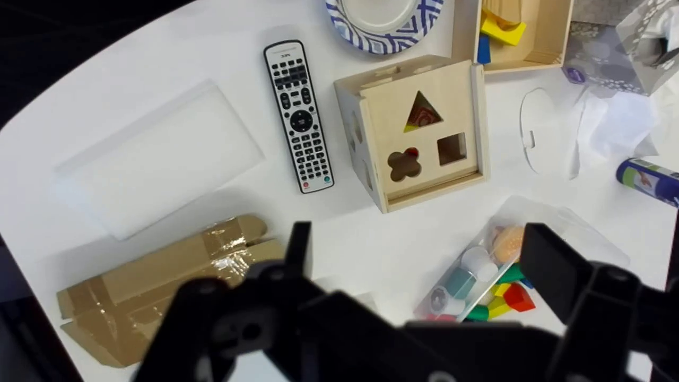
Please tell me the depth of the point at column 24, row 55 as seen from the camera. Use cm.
110.9 centimetres.
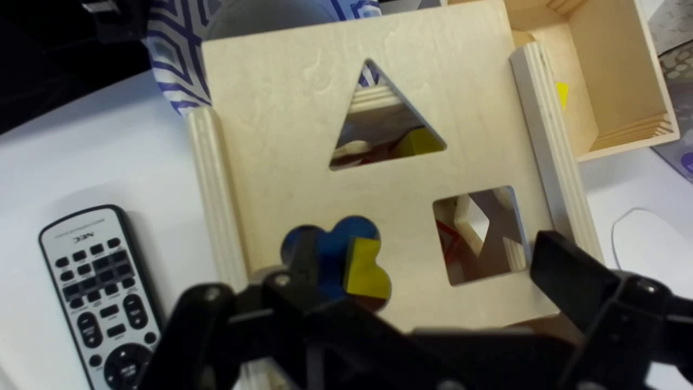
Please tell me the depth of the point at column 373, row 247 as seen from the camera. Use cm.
15.2 centimetres.
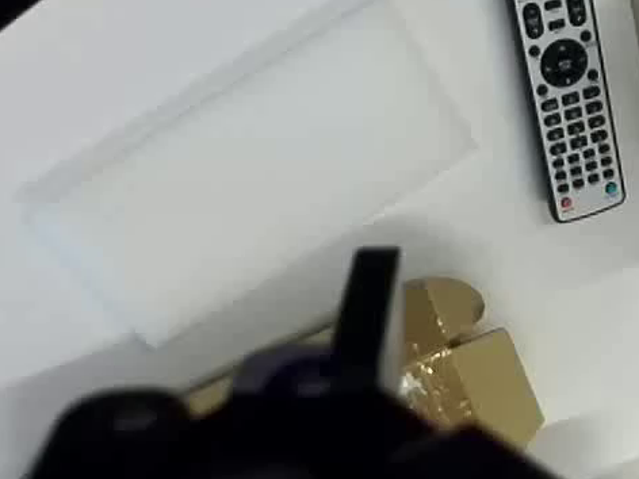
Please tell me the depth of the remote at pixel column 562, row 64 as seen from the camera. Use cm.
57.2 centimetres.
